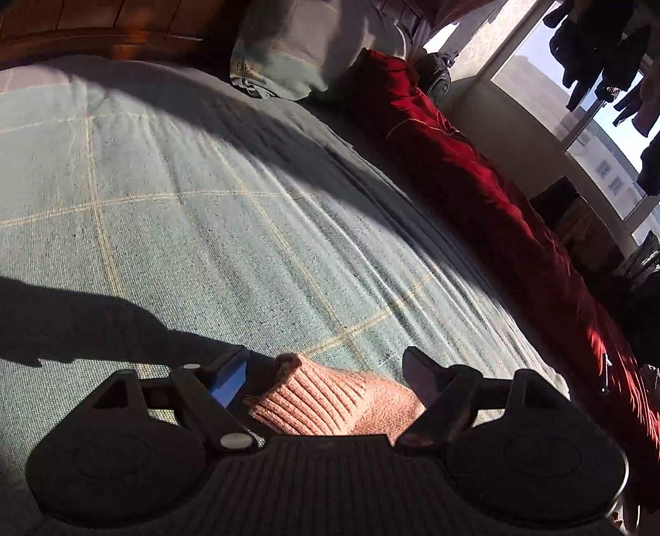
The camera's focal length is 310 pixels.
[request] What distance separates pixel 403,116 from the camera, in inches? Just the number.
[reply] 25.3
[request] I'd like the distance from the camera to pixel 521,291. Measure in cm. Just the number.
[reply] 55.3
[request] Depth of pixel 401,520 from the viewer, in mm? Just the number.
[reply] 38
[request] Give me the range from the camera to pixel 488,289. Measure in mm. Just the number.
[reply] 477
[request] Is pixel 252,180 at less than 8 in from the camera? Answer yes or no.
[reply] No
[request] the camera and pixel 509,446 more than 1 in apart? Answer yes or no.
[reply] Yes
